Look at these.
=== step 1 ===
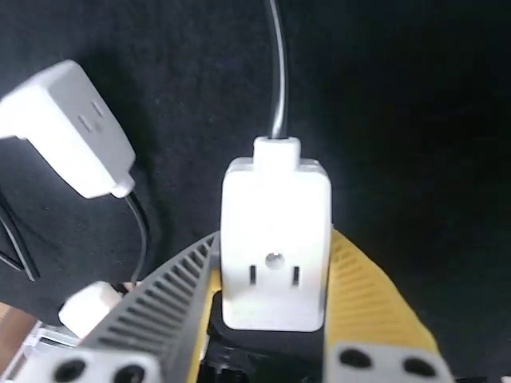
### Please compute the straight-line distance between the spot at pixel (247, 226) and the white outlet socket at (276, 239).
0.010 meters

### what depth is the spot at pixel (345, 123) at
0.145 meters

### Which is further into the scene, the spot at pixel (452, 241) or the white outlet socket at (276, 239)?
the spot at pixel (452, 241)

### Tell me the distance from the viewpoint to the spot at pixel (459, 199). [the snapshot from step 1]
0.159 meters

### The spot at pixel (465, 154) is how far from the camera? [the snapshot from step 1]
0.145 meters

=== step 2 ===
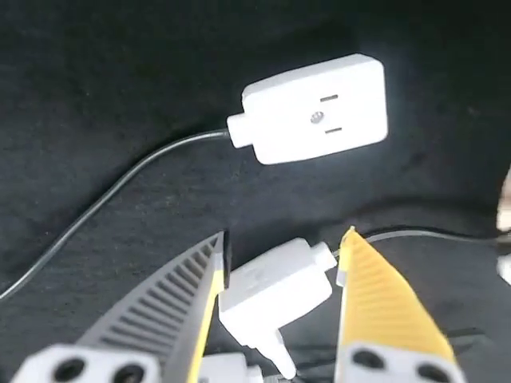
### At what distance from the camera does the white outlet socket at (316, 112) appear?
0.128 meters

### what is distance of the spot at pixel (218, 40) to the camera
0.136 meters

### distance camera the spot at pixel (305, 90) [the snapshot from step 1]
0.139 meters

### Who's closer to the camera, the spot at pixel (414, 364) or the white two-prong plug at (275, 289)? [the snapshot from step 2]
the spot at pixel (414, 364)

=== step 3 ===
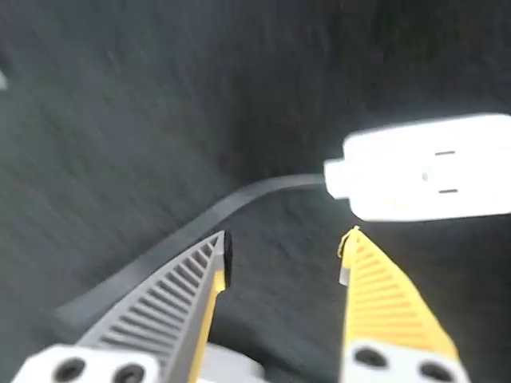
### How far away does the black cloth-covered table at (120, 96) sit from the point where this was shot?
0.164 meters

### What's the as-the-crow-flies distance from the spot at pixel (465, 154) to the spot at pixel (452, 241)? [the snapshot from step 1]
0.050 meters

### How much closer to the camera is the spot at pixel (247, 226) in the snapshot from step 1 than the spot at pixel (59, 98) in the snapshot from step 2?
0.032 meters

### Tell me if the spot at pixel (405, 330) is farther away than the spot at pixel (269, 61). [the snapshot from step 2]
no

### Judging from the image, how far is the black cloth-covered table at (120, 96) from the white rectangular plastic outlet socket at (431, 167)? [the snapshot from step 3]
0.130 meters

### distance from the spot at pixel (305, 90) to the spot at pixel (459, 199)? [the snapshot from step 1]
0.085 meters

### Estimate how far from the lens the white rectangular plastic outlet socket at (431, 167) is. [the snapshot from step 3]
0.117 meters

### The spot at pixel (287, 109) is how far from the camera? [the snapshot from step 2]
0.128 meters

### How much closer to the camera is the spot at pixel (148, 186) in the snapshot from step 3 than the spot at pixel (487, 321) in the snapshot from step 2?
0.040 meters

